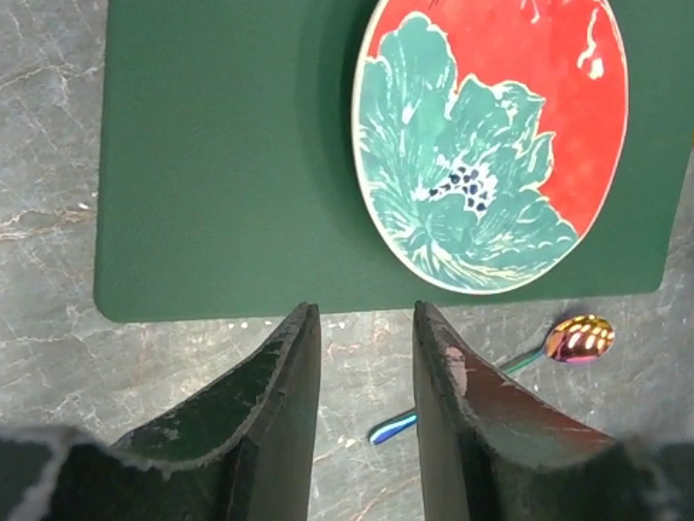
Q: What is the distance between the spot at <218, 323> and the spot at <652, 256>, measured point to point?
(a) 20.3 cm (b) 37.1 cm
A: (b) 37.1 cm
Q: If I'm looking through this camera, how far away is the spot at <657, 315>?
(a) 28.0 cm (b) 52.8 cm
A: (b) 52.8 cm
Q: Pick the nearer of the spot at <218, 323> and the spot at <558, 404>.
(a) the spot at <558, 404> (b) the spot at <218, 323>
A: (b) the spot at <218, 323>
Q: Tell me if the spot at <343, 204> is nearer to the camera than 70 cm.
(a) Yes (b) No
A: (a) Yes
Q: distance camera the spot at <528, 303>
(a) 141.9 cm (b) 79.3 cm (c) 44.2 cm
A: (c) 44.2 cm
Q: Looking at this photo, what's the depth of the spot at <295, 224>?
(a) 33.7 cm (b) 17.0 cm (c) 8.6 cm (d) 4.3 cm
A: (a) 33.7 cm
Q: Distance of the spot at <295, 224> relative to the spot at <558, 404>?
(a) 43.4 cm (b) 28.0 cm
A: (b) 28.0 cm
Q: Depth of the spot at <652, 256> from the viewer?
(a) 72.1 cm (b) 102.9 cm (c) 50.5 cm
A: (c) 50.5 cm
